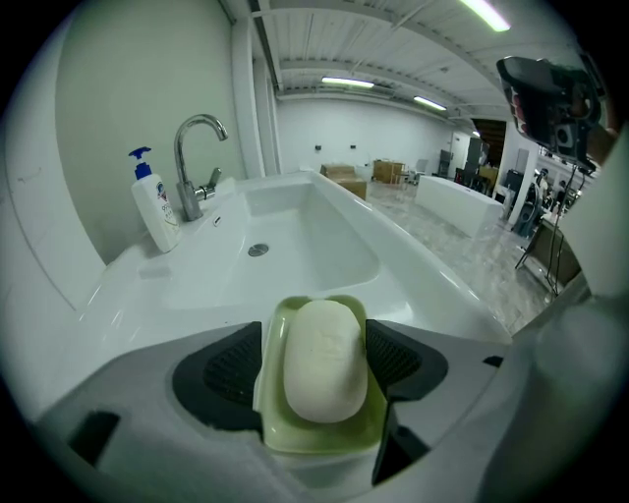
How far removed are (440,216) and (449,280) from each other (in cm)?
320.9

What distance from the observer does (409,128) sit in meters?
3.719

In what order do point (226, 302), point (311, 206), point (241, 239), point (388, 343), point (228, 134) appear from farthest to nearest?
point (228, 134), point (311, 206), point (241, 239), point (226, 302), point (388, 343)

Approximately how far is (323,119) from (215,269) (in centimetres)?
519.6

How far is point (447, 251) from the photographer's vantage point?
157.5 centimetres

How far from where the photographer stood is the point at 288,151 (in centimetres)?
410.0

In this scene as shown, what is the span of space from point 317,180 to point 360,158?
4.874 meters

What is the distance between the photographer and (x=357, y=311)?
130 mm

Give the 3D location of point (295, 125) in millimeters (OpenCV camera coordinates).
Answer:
(-560, -3718, 3653)

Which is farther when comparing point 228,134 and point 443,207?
point 443,207

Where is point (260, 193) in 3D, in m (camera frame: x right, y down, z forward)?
(-0.250, -0.266, 0.652)

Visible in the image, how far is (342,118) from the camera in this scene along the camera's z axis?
11.863 feet

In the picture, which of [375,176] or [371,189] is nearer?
[371,189]

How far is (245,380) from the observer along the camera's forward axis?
60 millimetres

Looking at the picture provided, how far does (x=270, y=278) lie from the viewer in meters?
0.366

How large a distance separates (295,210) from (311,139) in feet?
15.024

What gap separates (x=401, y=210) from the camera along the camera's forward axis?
8.445 ft
